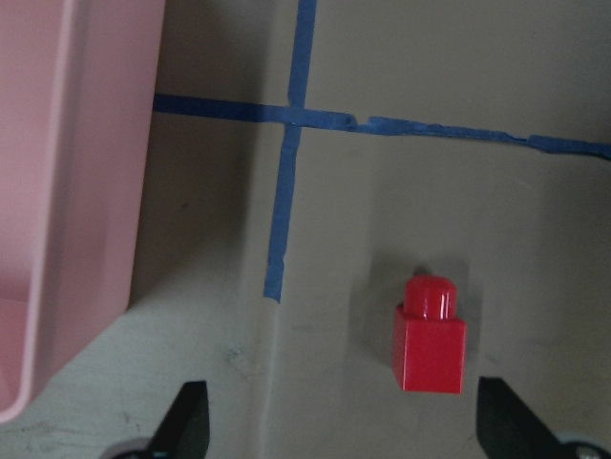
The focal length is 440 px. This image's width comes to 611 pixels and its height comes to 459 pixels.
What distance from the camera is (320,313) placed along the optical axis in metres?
0.256

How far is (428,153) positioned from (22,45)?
0.773ft

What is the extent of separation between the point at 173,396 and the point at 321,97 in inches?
7.60

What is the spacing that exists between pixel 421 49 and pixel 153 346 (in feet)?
0.747

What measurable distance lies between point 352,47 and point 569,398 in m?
0.236

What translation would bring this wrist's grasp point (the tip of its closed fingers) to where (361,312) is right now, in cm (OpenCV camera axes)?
(1.9, -1.0, 9.6)

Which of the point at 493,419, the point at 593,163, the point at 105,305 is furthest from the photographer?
the point at 593,163

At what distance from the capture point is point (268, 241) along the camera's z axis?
0.254 meters

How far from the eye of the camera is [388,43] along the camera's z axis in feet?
0.805

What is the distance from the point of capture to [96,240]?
192 millimetres

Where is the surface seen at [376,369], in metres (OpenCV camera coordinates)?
(0.040, 0.081, 0.258)

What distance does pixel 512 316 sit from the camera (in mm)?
254

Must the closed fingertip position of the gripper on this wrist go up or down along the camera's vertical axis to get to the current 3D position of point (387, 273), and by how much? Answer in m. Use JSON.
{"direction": "up", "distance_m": 0.033}

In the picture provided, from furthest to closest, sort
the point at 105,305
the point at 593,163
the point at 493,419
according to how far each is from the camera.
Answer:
the point at 593,163 → the point at 105,305 → the point at 493,419

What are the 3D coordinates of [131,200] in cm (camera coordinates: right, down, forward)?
(-9.1, -1.5, 23.0)

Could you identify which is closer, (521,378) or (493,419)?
(493,419)

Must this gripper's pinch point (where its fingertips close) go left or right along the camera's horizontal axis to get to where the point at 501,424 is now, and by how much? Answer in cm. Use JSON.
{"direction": "right", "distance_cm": 4.4}

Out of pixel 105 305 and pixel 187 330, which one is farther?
pixel 187 330

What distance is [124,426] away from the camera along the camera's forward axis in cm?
26.3

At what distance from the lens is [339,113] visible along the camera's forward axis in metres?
0.249

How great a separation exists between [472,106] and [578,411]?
0.611 feet

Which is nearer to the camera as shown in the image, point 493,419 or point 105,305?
point 493,419

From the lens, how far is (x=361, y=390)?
0.849ft

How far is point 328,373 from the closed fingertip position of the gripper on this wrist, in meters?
0.102

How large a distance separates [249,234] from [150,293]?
0.221 ft

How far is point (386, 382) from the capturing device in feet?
0.847

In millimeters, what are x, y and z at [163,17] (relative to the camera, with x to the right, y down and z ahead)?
(-80, -118, 247)
